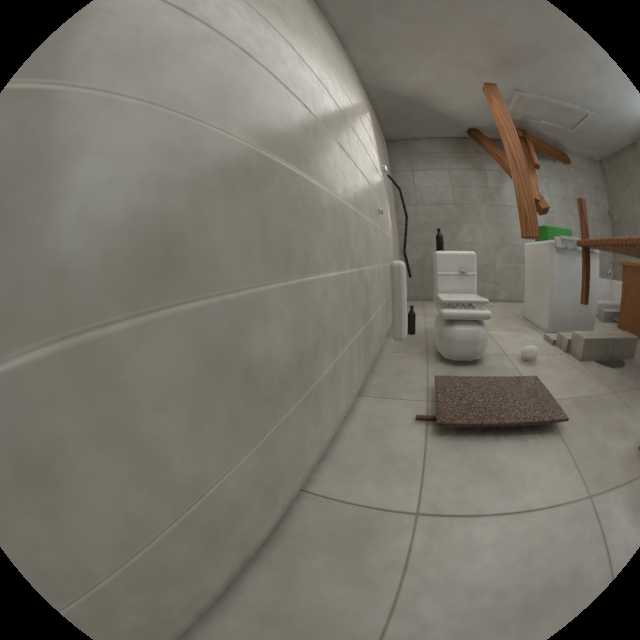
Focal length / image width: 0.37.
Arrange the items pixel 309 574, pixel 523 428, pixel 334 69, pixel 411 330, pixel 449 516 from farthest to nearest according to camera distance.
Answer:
pixel 411 330
pixel 334 69
pixel 523 428
pixel 449 516
pixel 309 574

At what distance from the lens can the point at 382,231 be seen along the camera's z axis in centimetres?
185.9

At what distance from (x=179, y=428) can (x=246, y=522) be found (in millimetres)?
303

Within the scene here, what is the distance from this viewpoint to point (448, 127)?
2.29m

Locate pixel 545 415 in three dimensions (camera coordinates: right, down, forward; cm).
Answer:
(87.7, 37.2, 56.5)

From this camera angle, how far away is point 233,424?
0.37 metres

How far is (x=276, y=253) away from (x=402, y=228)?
3.38 m

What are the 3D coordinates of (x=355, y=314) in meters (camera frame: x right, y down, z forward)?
(0.160, -0.025, 1.058)

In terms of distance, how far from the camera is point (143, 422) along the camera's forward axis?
21.5cm

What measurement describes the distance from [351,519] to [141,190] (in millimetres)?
798

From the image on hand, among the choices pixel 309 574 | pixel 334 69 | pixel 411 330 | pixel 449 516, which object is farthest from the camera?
pixel 411 330

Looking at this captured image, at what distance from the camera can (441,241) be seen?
157.2 cm

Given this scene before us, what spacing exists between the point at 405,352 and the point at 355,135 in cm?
149.2

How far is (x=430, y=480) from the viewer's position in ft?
1.80

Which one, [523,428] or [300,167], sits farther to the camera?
[523,428]

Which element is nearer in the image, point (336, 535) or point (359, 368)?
point (336, 535)

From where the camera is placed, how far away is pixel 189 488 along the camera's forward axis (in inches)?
10.20

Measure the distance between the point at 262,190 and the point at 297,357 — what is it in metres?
0.39

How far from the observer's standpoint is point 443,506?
1.456 feet

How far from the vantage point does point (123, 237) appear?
192 millimetres

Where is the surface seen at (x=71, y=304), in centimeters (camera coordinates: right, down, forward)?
(-24.8, -1.5, 14.1)

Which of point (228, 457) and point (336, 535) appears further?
point (336, 535)

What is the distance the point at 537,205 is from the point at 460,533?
3046mm
